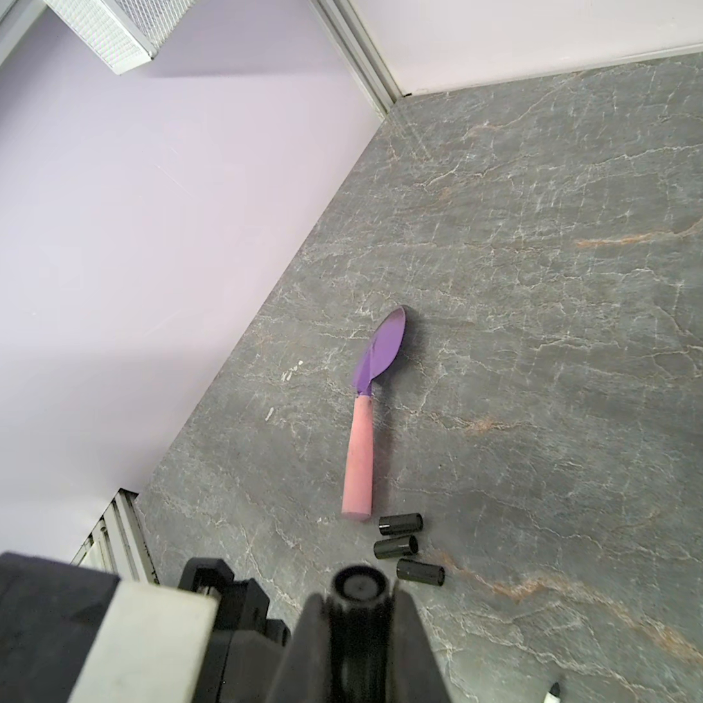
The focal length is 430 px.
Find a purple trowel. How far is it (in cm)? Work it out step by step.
Pixel: (383, 346)
Opposite edges: (349, 518), (385, 318)
Span in the image = sqrt((385 - 349)**2 + (518 - 318)**2) = 203 px
True span ~ 18.8 cm
Depth = focal length * true span / span in the image = 430 * 18.8 / 203 = 39.8 cm
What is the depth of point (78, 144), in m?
0.495
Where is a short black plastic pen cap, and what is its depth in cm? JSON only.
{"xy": [396, 547], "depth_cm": 33.1}
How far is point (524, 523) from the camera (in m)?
0.294
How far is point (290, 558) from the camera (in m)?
0.405
